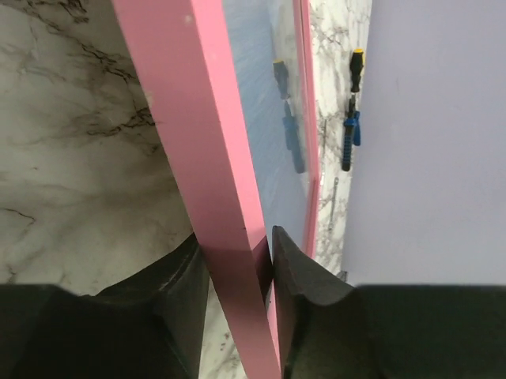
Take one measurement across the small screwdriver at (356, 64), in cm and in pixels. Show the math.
True size ≈ 8.3 cm
Opposite edges: (356, 49), (356, 92)
Size in the image = 92 - 49 = 43 px
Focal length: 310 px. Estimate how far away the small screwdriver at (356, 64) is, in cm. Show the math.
Depth = focal length × true size / size in the image = 310 × 8.3 / 43 = 59.8 cm
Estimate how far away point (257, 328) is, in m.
0.138
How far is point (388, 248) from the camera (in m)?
0.753
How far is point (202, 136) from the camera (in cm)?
9.3
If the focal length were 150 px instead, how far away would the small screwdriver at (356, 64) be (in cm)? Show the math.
Depth = focal length × true size / size in the image = 150 × 8.3 / 43 = 29.0 cm
